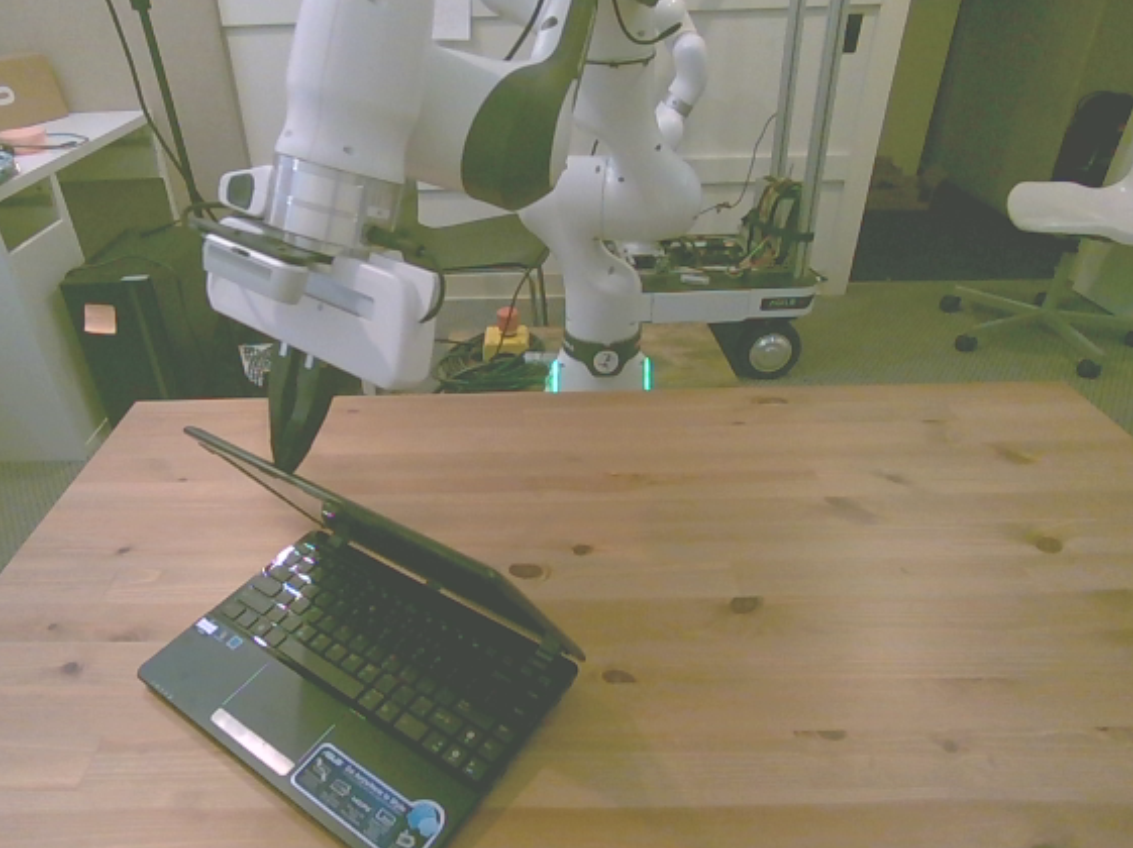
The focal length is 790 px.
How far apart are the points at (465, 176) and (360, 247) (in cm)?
10.1
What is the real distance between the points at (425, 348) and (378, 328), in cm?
3.3
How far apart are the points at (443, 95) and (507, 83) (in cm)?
4.5
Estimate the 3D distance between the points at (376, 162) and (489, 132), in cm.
8.5
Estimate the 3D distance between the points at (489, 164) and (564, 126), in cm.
6.0
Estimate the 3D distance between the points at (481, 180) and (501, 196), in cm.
1.8
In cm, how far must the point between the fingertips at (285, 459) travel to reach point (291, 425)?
3.7
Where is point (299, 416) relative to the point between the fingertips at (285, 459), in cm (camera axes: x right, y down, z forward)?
1.8, -3.1, -3.0
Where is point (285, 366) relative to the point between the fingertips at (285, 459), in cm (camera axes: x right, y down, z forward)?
0.8, -6.8, -3.0
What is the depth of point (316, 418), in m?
0.591
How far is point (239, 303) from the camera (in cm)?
58.4
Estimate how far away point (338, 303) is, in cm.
53.0
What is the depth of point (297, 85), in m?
0.488
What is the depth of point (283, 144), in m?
0.504
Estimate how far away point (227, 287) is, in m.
0.590
